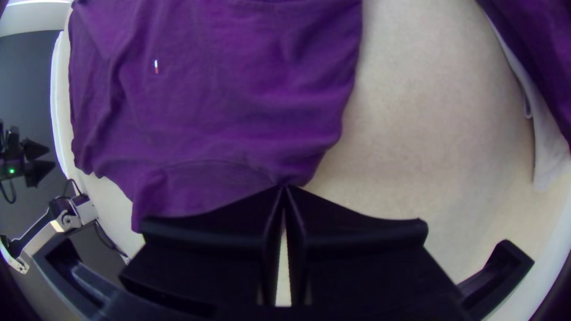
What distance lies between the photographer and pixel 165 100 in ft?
0.481

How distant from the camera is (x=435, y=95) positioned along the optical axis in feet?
0.313

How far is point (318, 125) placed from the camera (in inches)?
4.51

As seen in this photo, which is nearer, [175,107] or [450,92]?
[450,92]

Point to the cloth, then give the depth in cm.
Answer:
(225, 131), 13.5 cm

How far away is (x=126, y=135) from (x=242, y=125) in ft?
0.517

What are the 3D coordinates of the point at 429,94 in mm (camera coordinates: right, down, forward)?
(84, -24, 97)

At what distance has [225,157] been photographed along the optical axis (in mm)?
139

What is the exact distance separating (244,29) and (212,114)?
62 millimetres

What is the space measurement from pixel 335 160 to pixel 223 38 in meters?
0.105

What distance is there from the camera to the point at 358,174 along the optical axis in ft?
0.394

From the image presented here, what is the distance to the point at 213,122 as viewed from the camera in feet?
0.449

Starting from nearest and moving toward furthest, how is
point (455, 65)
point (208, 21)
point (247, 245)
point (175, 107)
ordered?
point (247, 245)
point (455, 65)
point (208, 21)
point (175, 107)

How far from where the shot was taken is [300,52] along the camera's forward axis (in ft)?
0.358

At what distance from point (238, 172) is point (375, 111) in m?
0.099

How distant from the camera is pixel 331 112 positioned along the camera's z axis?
0.361ft

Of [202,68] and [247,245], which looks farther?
[202,68]

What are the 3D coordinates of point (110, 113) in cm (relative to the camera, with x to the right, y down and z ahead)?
(-20.3, -2.6, 17.1)
